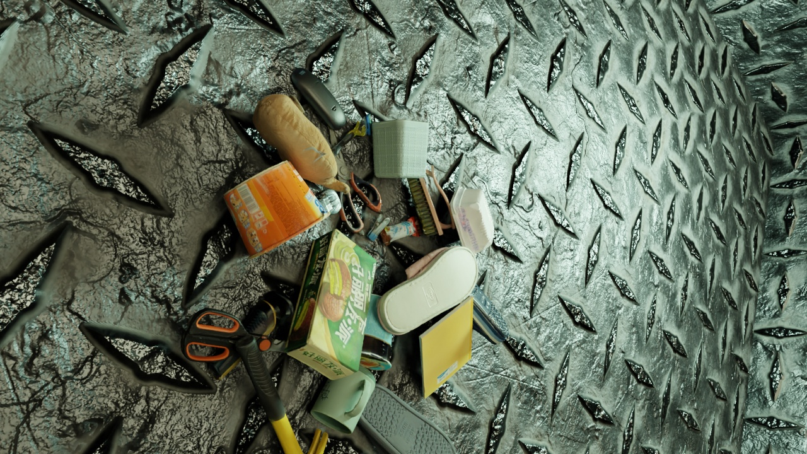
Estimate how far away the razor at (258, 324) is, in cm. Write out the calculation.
Edge pixels: (287, 297), (215, 378)
Actual span across the view: about 17.5 cm
Apparent span = sqrt((287 - 215)^2 + (378 - 297)^2) = 108 px
Focal length: about 580 px
Distance from the camera = focal length * actual span / apparent span = 580 * 17.5 / 108 = 94.0 cm
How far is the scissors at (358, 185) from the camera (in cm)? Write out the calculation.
Edge pixels: (353, 126), (362, 230)
Actual span across the view: about 20.4 cm
Apparent span = sqrt((362 - 353)^2 + (230 - 126)^2) = 104 px
Distance from the camera = focal length * actual span / apparent span = 580 * 20.4 / 104 = 113.8 cm
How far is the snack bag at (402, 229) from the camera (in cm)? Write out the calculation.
Edge pixels: (380, 236), (419, 225)
Actual span across the view: about 8.3 cm
Apparent span = sqrt((419 - 380)^2 + (236 - 225)^2) = 41 px
Distance from the camera = focal length * actual span / apparent span = 580 * 8.3 / 41 = 117.4 cm
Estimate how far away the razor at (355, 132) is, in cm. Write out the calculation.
Edge pixels: (333, 153), (371, 120)
Actual span across the view: about 9.8 cm
Apparent span = sqrt((371 - 333)^2 + (153 - 120)^2) = 50 px
Distance from the camera = focal length * actual span / apparent span = 580 * 9.8 / 50 = 113.7 cm
